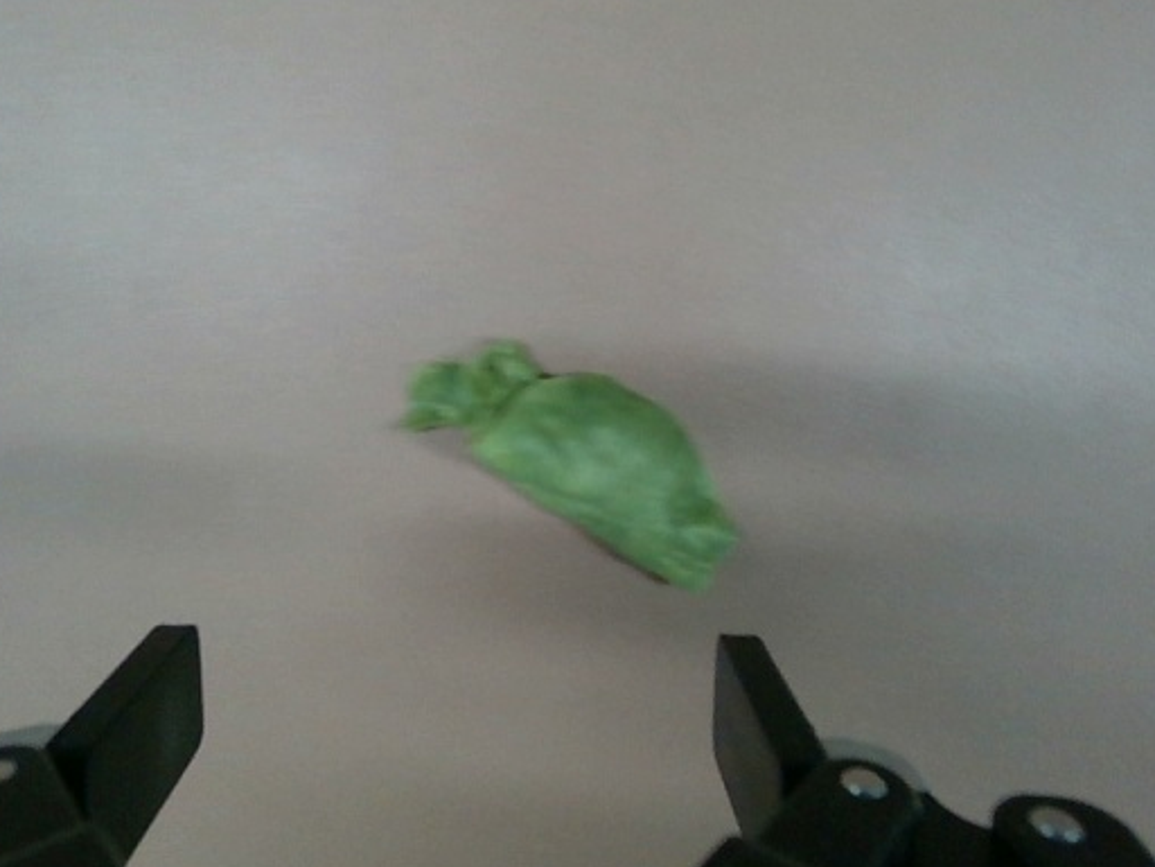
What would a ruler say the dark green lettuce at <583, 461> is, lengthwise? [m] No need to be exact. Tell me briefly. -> 0.13 m.
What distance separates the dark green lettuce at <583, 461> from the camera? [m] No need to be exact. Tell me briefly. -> Maybe 0.32 m.
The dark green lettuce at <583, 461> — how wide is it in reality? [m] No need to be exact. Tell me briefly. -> Around 0.05 m, I'd say.
